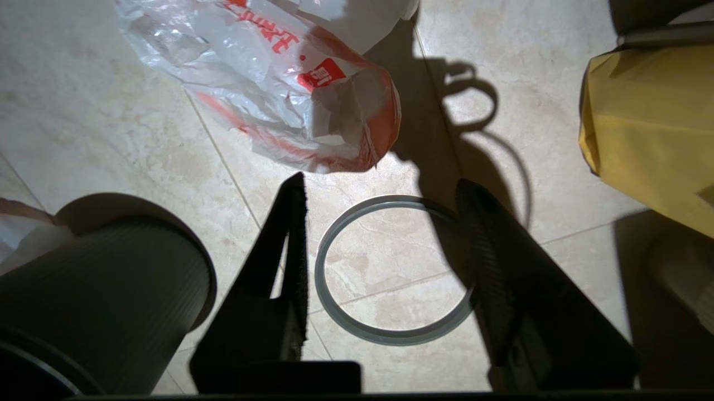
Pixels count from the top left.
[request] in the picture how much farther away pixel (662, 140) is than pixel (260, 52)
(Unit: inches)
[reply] 3
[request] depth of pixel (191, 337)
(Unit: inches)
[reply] 25
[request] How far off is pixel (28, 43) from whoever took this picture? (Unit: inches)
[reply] 18
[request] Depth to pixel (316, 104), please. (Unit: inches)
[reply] 9
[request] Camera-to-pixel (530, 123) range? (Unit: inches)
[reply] 18
